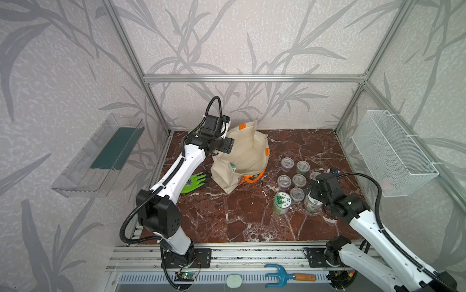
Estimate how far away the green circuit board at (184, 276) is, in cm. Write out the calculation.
True span ~ 8.5 cm
Edges: (174, 276), (195, 276)
Span in the image = 195 - 174 = 21 px
Focal length ~ 180 px
Depth = focal length * true span / span in the image = 180 * 8.5 / 21 = 72.9 cm
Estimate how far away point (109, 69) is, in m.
0.754
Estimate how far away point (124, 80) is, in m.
0.849
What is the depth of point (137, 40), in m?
0.831
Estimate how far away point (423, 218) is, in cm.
68.0
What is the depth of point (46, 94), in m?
0.512
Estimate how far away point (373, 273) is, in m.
0.517
